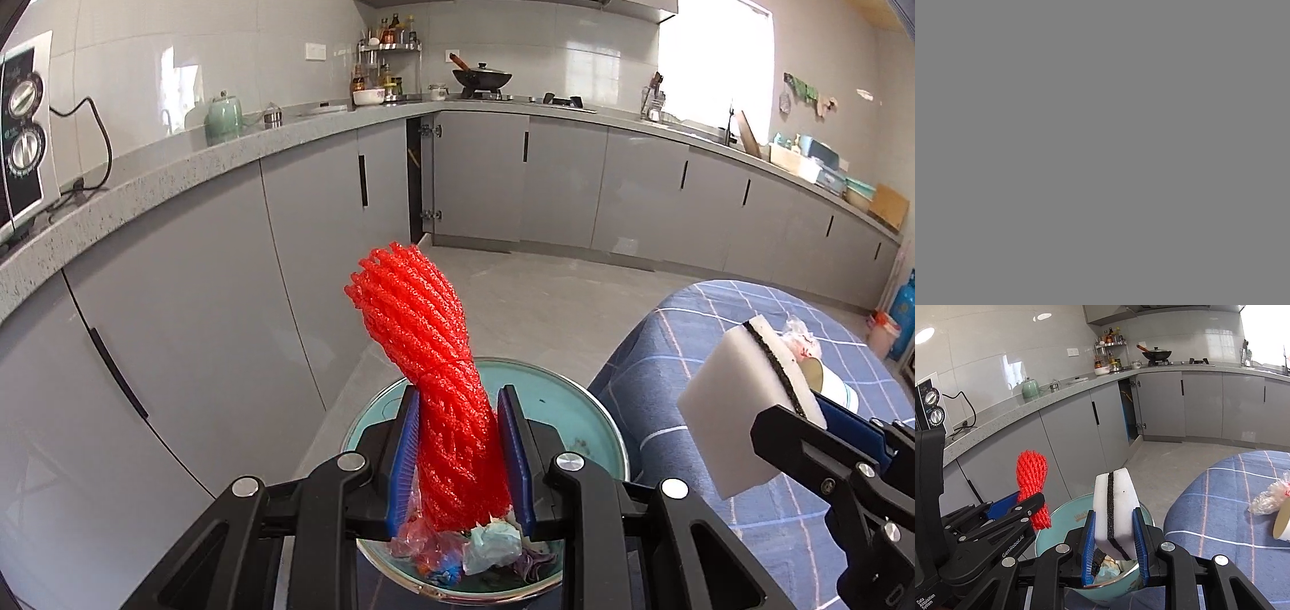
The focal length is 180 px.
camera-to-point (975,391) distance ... 0.88 metres
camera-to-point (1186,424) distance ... 1.61 metres
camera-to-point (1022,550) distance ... 0.11 metres
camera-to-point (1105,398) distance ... 1.15 metres
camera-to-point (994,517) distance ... 0.16 metres
